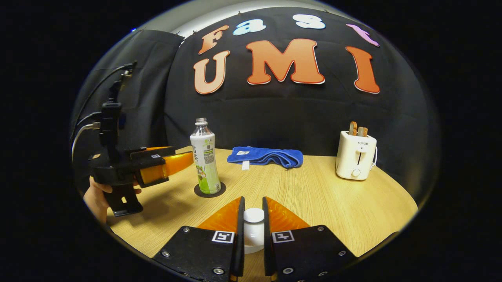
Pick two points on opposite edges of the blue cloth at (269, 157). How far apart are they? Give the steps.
Real size ≈ 31.0 cm
Edge pixels: (229, 155), (303, 159)
Size in pixels = √((303 - 229)² + (159 - 155)²) = 74 px
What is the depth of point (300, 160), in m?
0.440
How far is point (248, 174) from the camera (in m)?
0.404
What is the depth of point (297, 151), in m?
0.520
